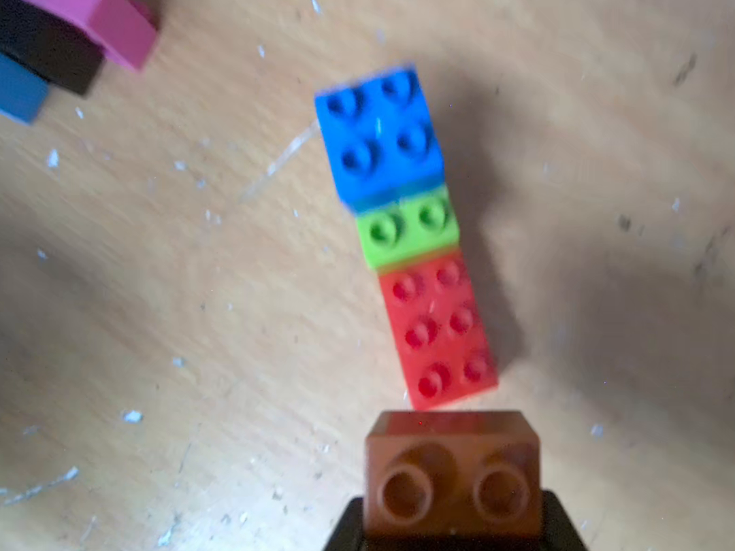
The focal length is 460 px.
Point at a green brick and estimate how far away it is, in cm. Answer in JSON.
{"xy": [412, 227], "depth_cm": 14.7}
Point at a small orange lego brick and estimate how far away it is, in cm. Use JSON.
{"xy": [453, 477], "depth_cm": 8.0}
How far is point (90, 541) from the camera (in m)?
0.172
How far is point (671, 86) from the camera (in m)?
0.198
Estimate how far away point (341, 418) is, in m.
0.178
